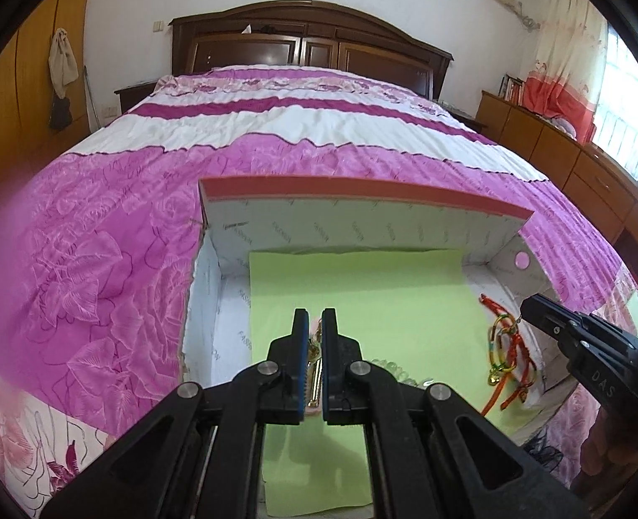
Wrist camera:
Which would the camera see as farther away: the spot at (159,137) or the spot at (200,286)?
Probably the spot at (159,137).
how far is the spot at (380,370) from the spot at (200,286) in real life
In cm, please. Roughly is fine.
About 10 centimetres.
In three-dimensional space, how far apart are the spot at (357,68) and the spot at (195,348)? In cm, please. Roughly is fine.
Looks like 183 centimetres.
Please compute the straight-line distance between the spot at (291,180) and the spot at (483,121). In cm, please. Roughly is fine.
About 239 centimetres apart.
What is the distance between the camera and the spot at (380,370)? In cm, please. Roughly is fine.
Depth: 8 centimetres.
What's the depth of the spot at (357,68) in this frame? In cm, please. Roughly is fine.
Roughly 135 centimetres from the viewpoint.
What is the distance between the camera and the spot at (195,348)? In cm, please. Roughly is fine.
Its depth is about 11 centimetres.
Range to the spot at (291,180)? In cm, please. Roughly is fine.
13 centimetres from the camera.
